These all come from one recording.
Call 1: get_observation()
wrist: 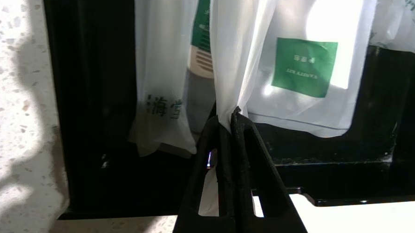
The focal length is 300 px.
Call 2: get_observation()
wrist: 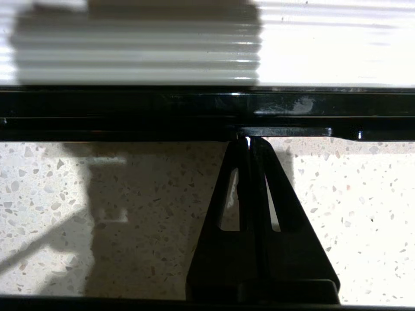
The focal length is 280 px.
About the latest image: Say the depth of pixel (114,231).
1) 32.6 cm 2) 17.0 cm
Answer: 2)
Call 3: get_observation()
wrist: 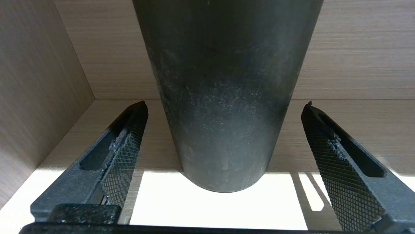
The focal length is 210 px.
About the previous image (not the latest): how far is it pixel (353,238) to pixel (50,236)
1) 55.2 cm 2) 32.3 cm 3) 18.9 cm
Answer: 3)
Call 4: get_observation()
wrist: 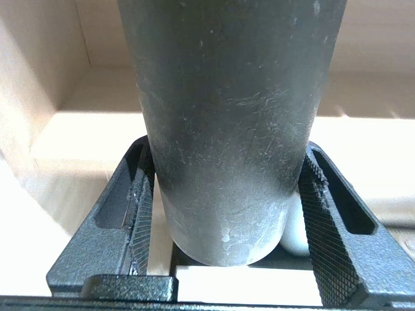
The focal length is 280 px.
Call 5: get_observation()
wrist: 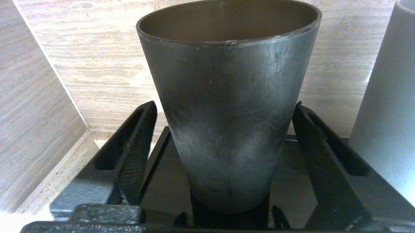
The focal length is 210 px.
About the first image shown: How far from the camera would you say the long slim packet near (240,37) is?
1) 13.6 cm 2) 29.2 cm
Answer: 1)
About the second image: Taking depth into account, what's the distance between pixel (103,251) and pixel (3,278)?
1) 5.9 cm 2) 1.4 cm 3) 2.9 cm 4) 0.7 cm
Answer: 1)
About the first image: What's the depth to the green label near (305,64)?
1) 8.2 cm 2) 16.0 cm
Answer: 2)
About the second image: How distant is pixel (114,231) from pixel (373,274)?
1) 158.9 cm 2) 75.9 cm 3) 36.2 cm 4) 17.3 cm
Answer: 4)
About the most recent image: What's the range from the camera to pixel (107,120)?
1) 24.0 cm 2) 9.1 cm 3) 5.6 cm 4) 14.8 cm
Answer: 1)
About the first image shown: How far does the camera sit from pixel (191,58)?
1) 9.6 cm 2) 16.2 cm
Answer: 2)
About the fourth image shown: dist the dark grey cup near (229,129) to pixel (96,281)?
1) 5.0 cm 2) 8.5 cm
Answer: 1)
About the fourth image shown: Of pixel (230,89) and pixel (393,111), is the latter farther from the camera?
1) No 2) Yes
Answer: 2)
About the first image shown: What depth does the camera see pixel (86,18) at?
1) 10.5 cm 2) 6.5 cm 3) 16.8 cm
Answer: 3)
